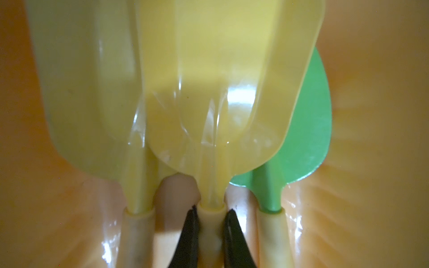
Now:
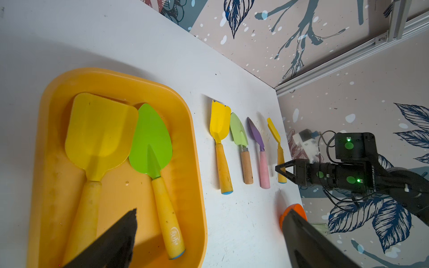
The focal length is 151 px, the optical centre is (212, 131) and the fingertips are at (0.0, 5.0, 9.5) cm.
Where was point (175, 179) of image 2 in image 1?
[320, 213]
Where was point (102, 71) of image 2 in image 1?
out of view
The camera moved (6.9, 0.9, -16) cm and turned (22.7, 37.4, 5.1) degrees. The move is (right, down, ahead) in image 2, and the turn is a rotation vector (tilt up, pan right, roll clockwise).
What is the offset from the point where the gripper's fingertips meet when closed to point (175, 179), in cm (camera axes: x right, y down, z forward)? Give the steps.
In image 1: (320, 213)
Lens distortion: small
Without the rotation = (320, 213) rotated by (-22.7, -37.4, -5.1) degrees = (228, 273)
Disparity in y = 273 - 179 = 94 px
Pixels from centre = 273 - 131 = 142 px
Depth = (focal length · move down - pixels from centre · move ahead) / disparity = (151 · 0.9 - 142 · (-16)) / 94 = (135.9 - (-2272)) / 94 = 2407.9 / 94 = 25.6 cm
Right of the camera ≈ -6.2 cm
Down from the camera ≈ 7.7 cm
From the fingertips = (right, down, depth) - fingertips = (-6.2, 7.7, 25.6) - (0.0, 5.0, 9.5) = (-6.2, 2.7, 16.1) cm
Between the fingers? no
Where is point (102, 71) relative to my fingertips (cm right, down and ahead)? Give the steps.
In image 1: out of view, so can't triangulate
Depth ≈ 16.7 cm
Right of the camera ≈ -12.1 cm
Down from the camera ≈ -6.2 cm
From the fingertips = (right, down, depth) - fingertips = (-12.1, -6.2, 16.7) - (0.0, 5.0, 9.5) = (-12.1, -11.2, 7.2) cm
Between the fingers? no
